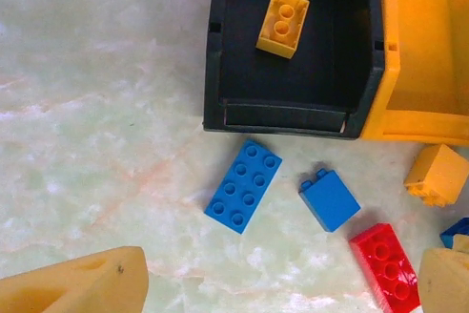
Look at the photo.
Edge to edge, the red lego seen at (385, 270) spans 0.035 meters.
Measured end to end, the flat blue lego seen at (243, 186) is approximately 0.065 meters.
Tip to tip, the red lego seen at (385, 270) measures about 0.068 meters.
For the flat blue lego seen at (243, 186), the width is 0.032 meters.
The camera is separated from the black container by 0.279 meters.
